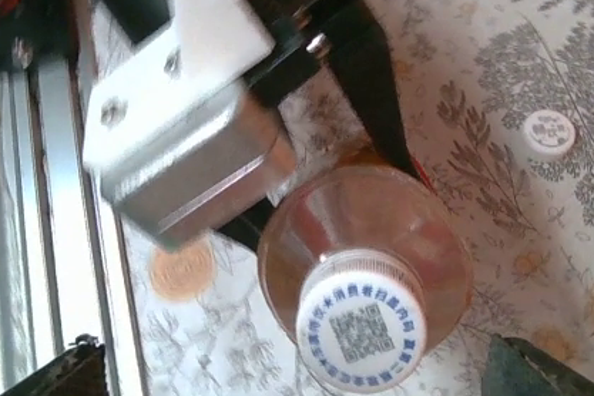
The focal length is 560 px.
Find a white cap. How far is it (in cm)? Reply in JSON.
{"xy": [361, 319], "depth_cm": 12.2}
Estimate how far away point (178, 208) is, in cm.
12.6
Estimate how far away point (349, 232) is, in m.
0.16
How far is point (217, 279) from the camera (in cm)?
32.5
